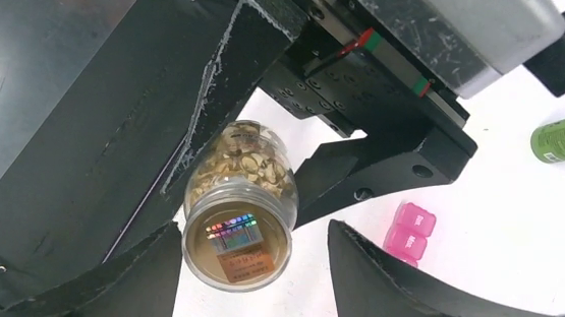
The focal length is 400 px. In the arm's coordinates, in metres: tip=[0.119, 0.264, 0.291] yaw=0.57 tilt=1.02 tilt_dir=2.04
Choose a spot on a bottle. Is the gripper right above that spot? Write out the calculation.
Bottle: pixel (241, 190)
Going straight down, the gripper lands at: (254, 232)
Error right in the image: about -0.006 m
Error up in the image: about 0.015 m
Image right, in the arm's axes = (cos(yaw), sin(yaw)) = (cos(0.57), sin(0.57)) = (0.842, 0.540)
Image up, in the arm's axes = (-sin(yaw), cos(yaw)) = (-0.540, 0.842)
Move = error right * image right + error up * image up = -0.006 * (0.842, 0.540) + 0.015 * (-0.540, 0.842) = (-0.013, 0.009) m
Goal = tip + move = (0.119, 0.264) + (-0.013, 0.009) = (0.106, 0.273) m
Length of the move = sqrt((-0.013)^2 + 0.009^2) = 0.016 m
Lined up (within 0.02 m)? 0.016 < 0.02, so yes
